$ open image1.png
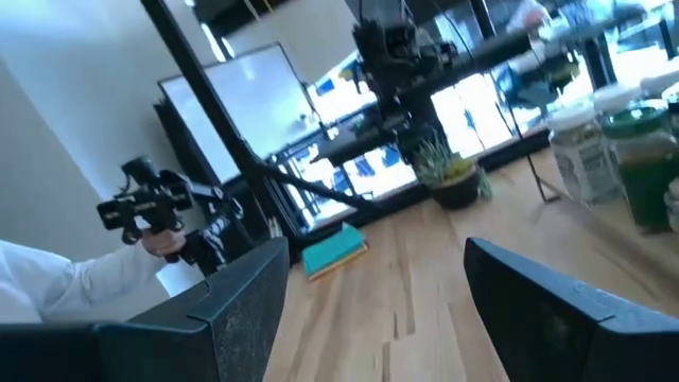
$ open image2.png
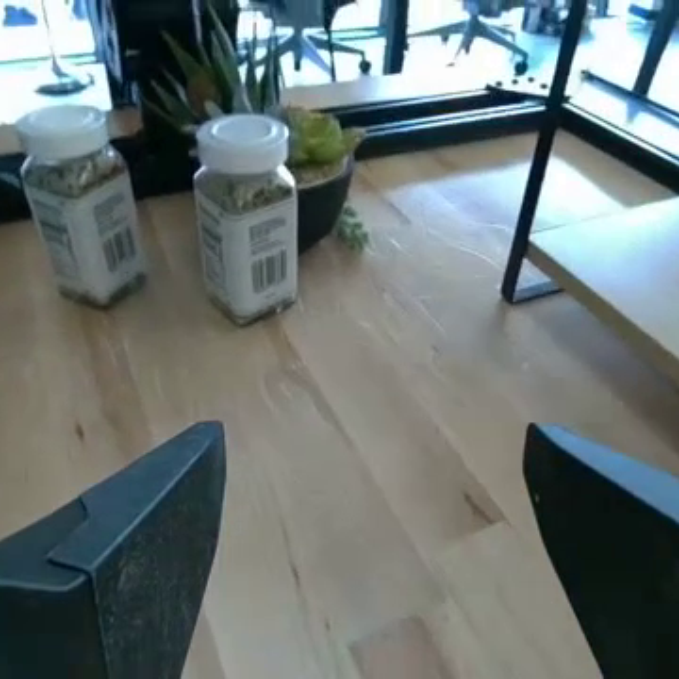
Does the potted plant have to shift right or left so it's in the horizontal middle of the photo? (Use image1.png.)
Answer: left
